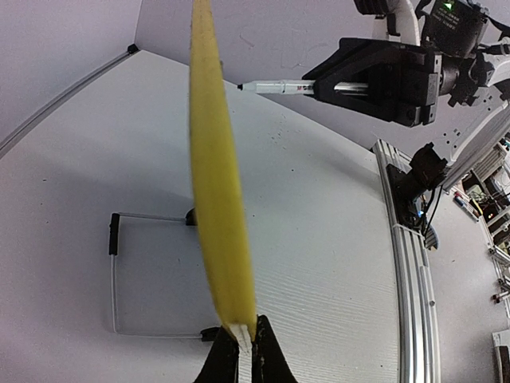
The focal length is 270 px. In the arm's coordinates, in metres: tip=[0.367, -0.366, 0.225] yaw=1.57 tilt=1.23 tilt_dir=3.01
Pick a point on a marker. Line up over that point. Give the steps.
Marker: pixel (284, 87)
Going straight down, the gripper lands at: (182, 367)
Error right in the image ≈ 0.013 m
Error up in the image ≈ 0.133 m
Image right, in the arm's axes = (cos(yaw), sin(yaw)) = (cos(1.57), sin(1.57)) = (0.001, 1.000)
Image up, in the arm's axes = (-sin(yaw), cos(yaw)) = (-1.000, 0.001)
Move = error right × image right + error up × image up = 0.013 × (0.001, 1.000) + 0.133 × (-1.000, 0.001) = (-0.133, 0.013) m
Target = tip + move = (0.367, -0.366) + (-0.133, 0.013) = (0.234, -0.353) m
Distance to move = √((-0.133)² + 0.013²) = 0.134 m
Lined up before moving (within 0.02 m)? 0.134 ≥ 0.02, so no
